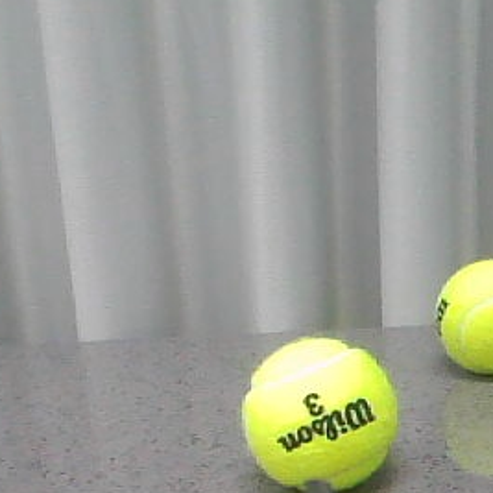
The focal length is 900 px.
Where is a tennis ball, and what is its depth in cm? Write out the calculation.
Position in the image: (320, 410)
Opposite edges: (242, 413), (397, 413)
Size in pixels = 397 - 242 = 155 px
Physical size ≈ 6.7 cm
Depth = focal length × physical size / size in pixels = 900 × 6.7 / 155 = 38.9 cm
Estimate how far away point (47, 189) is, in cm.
66.1
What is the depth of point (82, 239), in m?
0.66
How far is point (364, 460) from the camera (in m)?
0.38
